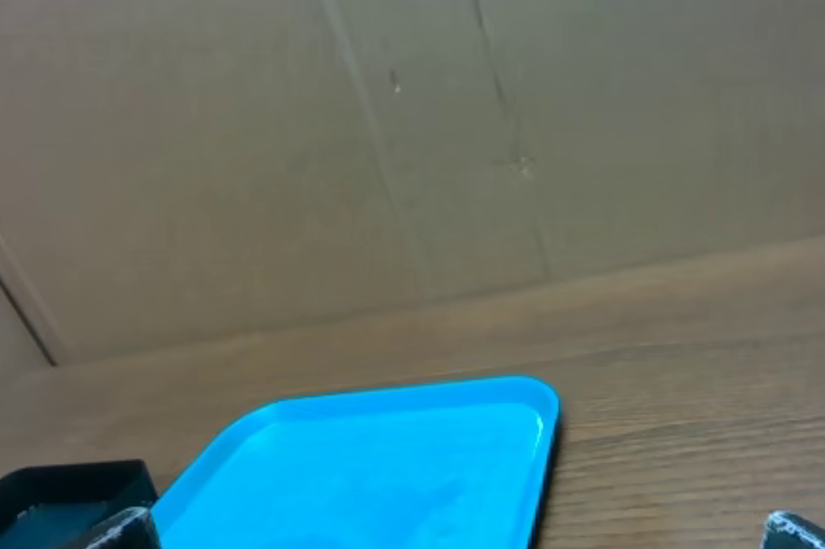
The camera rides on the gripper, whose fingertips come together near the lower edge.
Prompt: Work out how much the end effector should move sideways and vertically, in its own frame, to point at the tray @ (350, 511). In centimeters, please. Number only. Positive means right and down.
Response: -7.2, 21.4

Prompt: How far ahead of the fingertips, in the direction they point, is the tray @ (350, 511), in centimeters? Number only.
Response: 24.5

